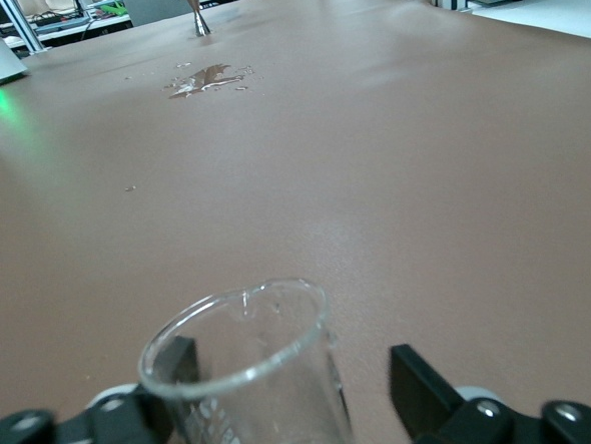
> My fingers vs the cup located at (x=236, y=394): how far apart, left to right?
1.6 cm to the left
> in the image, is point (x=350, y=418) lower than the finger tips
yes
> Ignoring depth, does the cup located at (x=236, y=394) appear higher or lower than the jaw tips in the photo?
lower
